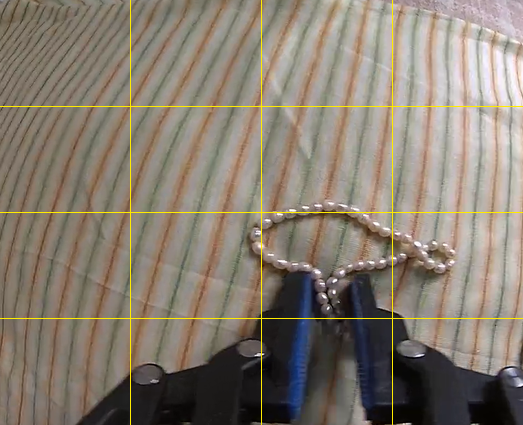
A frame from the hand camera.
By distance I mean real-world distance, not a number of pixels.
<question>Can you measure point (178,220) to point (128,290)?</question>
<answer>roughly 0.033 metres</answer>
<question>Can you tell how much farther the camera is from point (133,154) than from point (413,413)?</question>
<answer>roughly 0.071 metres</answer>
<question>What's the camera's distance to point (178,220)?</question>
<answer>roughly 0.125 metres</answer>
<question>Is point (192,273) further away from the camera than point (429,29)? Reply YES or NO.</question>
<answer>NO</answer>
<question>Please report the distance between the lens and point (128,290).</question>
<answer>roughly 0.119 metres</answer>
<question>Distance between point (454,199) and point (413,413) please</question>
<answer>roughly 0.092 metres</answer>
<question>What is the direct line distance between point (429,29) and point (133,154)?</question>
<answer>roughly 0.160 metres</answer>
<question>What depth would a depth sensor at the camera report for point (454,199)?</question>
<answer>roughly 0.123 metres</answer>
